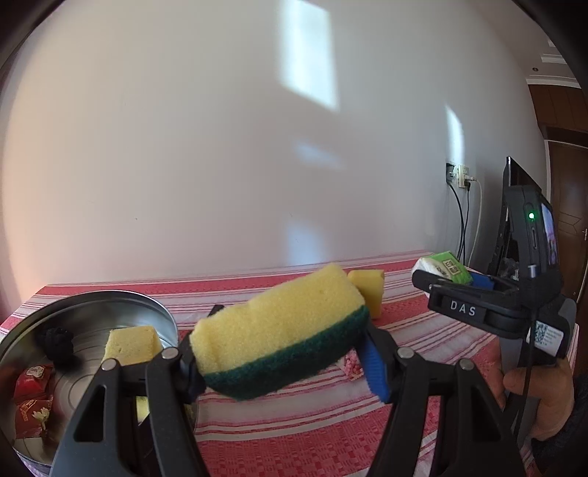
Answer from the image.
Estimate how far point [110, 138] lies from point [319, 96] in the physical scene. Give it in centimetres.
Looks like 47.3 centimetres.
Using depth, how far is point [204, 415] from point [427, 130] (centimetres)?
I get 79.3 centimetres.
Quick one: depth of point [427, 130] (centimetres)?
It's roughly 51.4 centimetres from the lens.
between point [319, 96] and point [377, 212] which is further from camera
The more distant is point [377, 212].
